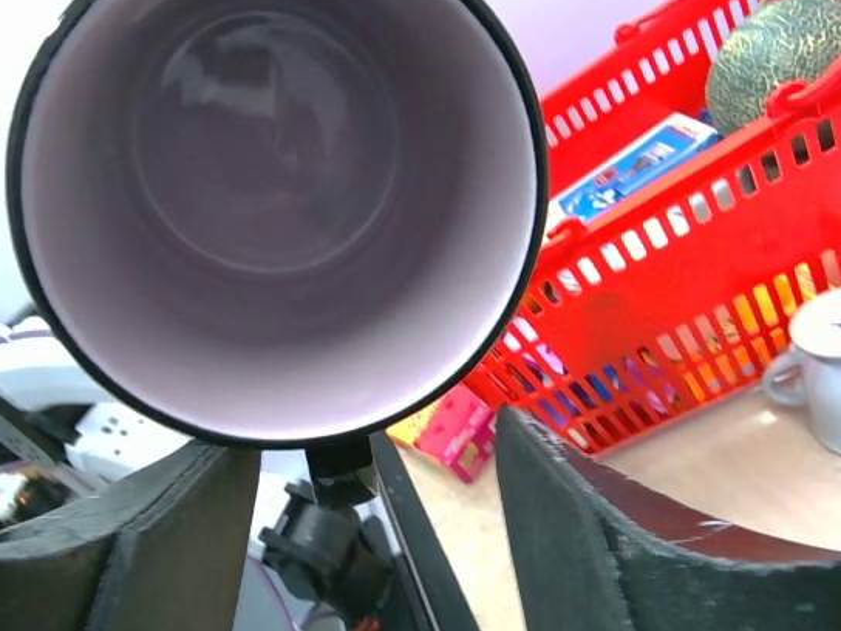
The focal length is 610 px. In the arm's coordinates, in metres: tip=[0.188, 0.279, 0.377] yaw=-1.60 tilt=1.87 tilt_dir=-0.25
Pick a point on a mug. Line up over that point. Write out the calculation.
Mug: at (820, 375)
Spot straight below the gripper: (377, 419)
Error right in the image ≈ 0.168 m
Error up in the image ≈ 0.223 m
Image right, in the arm's axes = (cos(yaw), sin(yaw)) = (cos(-1.60), sin(-1.60)) = (-0.029, -1.000)
Image up, in the arm's axes = (-sin(yaw), cos(yaw)) = (1.000, -0.029)
Move = error right × image right + error up × image up = 0.168 × (-0.029, -1.000) + 0.223 × (1.000, -0.029) = (0.218, -0.174) m
New position = tip + move = (0.188, 0.279) + (0.218, -0.174) = (0.406, 0.105) m
Distance to move = √(0.218² + (-0.174)²) = 0.279 m
Already lined up (within 0.02 m)? 0.279 ≥ 0.02, so no
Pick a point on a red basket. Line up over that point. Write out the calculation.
Red basket: at (657, 310)
Spot straight below the gripper: (377, 419)
Error right in the image ≈ 0.105 m
Error up in the image ≈ 0.285 m
Image right, in the arm's axes = (cos(yaw), sin(yaw)) = (cos(-1.60), sin(-1.60)) = (-0.029, -1.000)
Image up, in the arm's axes = (-sin(yaw), cos(yaw)) = (1.000, -0.029)
Move = error right × image right + error up × image up = 0.105 × (-0.029, -1.000) + 0.285 × (1.000, -0.029) = (0.282, -0.113) m
New position = tip + move = (0.188, 0.279) + (0.282, -0.113) = (0.470, 0.166) m
Distance to move = √(0.282² + (-0.113)²) = 0.304 m
Already lined up (within 0.02 m)? 0.304 ≥ 0.02, so no
